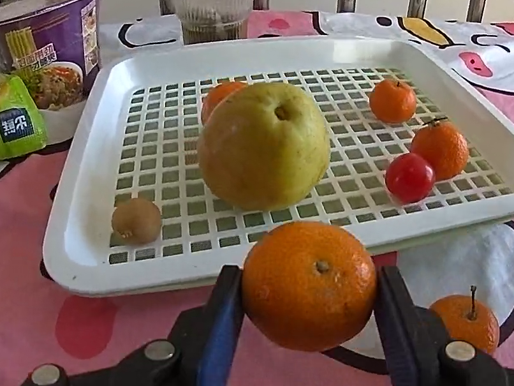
If you set the big yellow pear @ [266, 145] next to the red tomato @ [407, 177] on a table, which would be smaller?
A. the big yellow pear B. the red tomato
Answer: B
To get the white slotted tray @ [134, 142] over to the big yellow pear @ [266, 145], would it have to go right or left in the image?
A. left B. right
Answer: B
Getting the white slotted tray @ [134, 142] to the red tomato @ [407, 177] means moving it which way on screen, right or left?
A. left B. right
Answer: B
